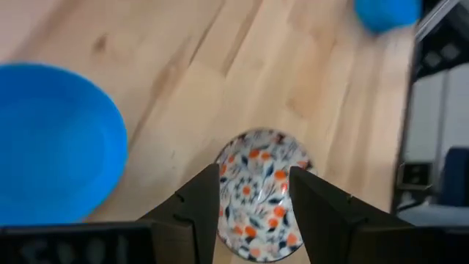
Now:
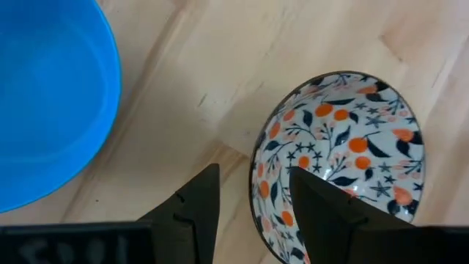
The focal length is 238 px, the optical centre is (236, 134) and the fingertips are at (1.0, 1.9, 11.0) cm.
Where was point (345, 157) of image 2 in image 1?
[274, 184]
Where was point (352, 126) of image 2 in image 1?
[274, 162]
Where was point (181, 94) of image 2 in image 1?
[158, 152]
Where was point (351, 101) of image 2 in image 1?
[268, 146]
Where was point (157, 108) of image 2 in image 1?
[142, 162]
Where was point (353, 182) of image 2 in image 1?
[281, 200]
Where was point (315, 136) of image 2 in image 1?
[251, 171]
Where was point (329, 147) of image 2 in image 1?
[262, 179]
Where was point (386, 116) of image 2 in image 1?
[290, 154]
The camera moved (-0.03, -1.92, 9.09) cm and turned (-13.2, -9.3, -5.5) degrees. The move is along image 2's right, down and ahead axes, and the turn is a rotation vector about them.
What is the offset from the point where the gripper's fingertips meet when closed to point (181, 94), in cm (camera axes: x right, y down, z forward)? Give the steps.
In image 1: (158, 152)
Lens distortion: small
Without the rotation = (158, 152) rotated by (13.2, 9.3, 5.5) degrees = (200, 92)
Parallax in x = 200 - 181 = 19 px
Pixels from centre = 200 - 236 = -36 px
Depth = (focal length * move right - pixels from centre * move ahead) / parallax = (238 * (-0.03) - (-36) * 9.09) / 19 = (-7.14 - (-327.24)) / 19 = 320.1 / 19 = 16.8 cm
Right of the camera = (x - centre x) * depth / focal length = (181 - 236) * 16.8 / 238 = -3.9 cm
Down from the camera = (y - centre y) * depth / focal length = (94 - 134) * 16.8 / 238 = -2.8 cm
Offset = (right, down, depth) - fingertips = (-3.9, -2.8, 16.8) - (1.0, 1.9, 11.0) = (-4.9, -4.7, 5.8) cm
If I closed now, would that point be between the fingertips? no
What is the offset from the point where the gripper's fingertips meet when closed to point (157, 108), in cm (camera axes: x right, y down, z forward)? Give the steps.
In image 1: (142, 162)
Lens distortion: small
Without the rotation = (142, 162) rotated by (13.2, 9.3, 5.5) degrees = (185, 100)
Parallax in x = 185 - 157 = 28 px
Pixels from centre = 185 - 236 = -51 px
Depth = (focal length * move right - pixels from centre * move ahead) / parallax = (238 * (-0.03) - (-51) * 9.09) / 28 = (-7.14 - (-463.59)) / 28 = 456.45 / 28 = 16.3 cm
Right of the camera = (x - centre x) * depth / focal length = (157 - 236) * 16.3 / 238 = -5.4 cm
Down from the camera = (y - centre y) * depth / focal length = (108 - 134) * 16.3 / 238 = -1.8 cm
Offset = (right, down, depth) - fingertips = (-5.4, -1.8, 16.3) - (1.0, 1.9, 11.0) = (-6.4, -3.7, 5.3) cm
If I closed now, would that point be between the fingertips? no
